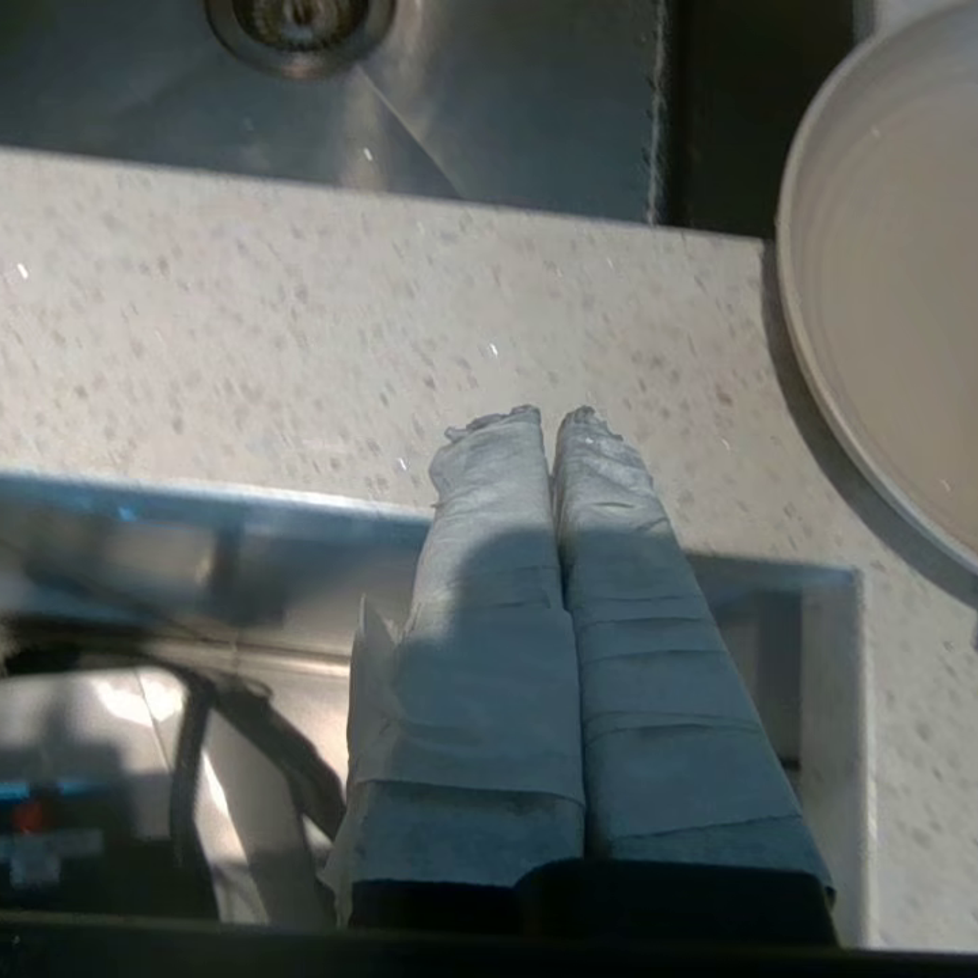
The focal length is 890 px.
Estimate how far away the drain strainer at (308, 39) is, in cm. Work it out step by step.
Real size ≈ 9.9 cm
Opposite edges: (220, 39), (379, 39)
Size in pixels = 379 - 220 = 159 px
Distance from the camera = focal length × real size / size in pixels = 890 × 9.9 / 159 = 55.4 cm
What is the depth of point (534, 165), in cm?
53.2
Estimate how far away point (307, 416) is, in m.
0.247
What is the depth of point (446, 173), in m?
0.529
